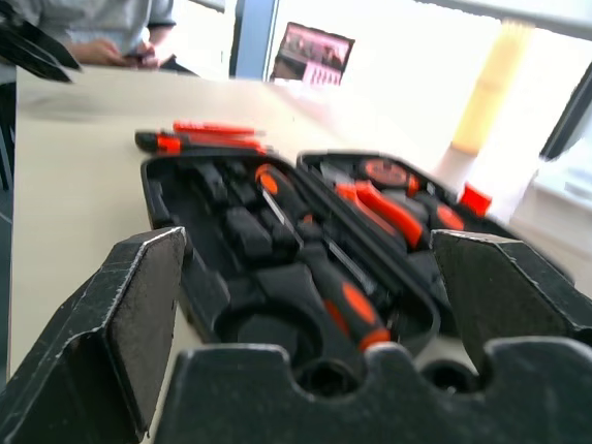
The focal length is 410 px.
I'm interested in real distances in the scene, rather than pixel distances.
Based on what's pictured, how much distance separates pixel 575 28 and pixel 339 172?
0.58m

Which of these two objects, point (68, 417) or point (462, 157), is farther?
point (462, 157)

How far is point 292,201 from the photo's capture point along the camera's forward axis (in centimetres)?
34.1

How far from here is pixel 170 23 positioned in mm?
1315

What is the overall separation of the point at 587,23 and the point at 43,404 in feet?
2.90

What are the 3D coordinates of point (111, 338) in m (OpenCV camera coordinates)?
(-0.027, 0.017, 0.058)

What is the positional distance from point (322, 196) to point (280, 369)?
303mm

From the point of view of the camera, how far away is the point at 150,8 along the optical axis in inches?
48.23

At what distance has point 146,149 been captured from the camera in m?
0.43

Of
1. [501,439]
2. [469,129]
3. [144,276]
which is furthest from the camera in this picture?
[469,129]

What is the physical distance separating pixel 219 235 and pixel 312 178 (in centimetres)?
11.1

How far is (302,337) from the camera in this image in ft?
0.76

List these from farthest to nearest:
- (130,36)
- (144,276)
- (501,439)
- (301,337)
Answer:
(130,36) → (301,337) → (144,276) → (501,439)

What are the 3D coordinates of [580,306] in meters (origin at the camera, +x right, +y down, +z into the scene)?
(0.043, 0.013, 0.062)

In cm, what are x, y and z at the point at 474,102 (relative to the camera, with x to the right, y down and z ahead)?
(28.2, -18.8, 65.0)

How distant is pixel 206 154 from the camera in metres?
0.36

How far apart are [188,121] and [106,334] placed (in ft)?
1.78

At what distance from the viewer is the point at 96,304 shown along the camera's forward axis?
6.1 centimetres

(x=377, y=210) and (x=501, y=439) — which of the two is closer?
(x=501, y=439)

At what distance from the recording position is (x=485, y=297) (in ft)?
0.26

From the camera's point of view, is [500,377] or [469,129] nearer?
[500,377]

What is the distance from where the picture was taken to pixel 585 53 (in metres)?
0.68

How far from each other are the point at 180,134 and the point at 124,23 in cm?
89.5
